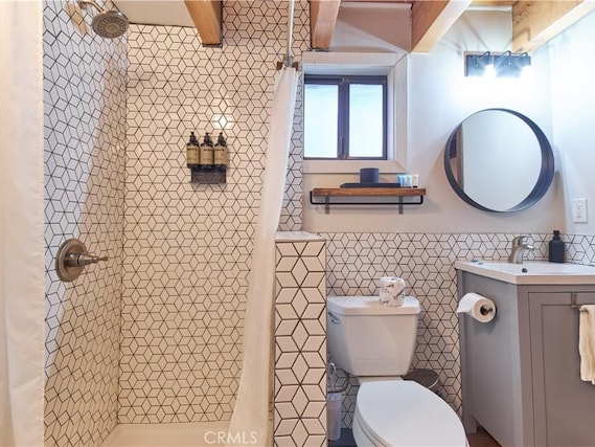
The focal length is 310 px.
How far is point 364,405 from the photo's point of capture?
128 centimetres

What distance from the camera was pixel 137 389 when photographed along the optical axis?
5.81 feet

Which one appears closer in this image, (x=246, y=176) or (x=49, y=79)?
(x=49, y=79)

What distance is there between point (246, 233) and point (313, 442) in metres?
1.08

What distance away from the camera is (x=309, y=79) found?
6.64 feet

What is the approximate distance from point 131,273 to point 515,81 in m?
2.66

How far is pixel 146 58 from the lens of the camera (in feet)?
5.95

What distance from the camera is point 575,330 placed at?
1.41 meters

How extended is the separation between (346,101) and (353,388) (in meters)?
1.81

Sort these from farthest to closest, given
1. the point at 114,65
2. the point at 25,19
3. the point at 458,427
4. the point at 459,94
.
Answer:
the point at 459,94 → the point at 114,65 → the point at 458,427 → the point at 25,19

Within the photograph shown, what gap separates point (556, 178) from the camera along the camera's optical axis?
195cm

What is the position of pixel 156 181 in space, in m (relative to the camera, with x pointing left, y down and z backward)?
(0.83, -0.25, -1.81)

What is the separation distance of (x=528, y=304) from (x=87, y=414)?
6.91 ft

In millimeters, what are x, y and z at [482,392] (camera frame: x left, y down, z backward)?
(-1010, 919, -1690)

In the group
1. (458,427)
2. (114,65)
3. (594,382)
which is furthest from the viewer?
(114,65)

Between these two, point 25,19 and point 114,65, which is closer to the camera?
point 25,19

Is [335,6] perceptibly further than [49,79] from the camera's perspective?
Yes

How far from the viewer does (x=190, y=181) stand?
1.82m

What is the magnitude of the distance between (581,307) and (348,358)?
3.52ft

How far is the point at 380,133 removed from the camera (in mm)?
2071

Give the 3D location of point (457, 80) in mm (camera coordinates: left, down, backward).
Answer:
(-1021, -915, -1976)

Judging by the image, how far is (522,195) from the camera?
6.36 ft

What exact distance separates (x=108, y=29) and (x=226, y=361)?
68.6 inches
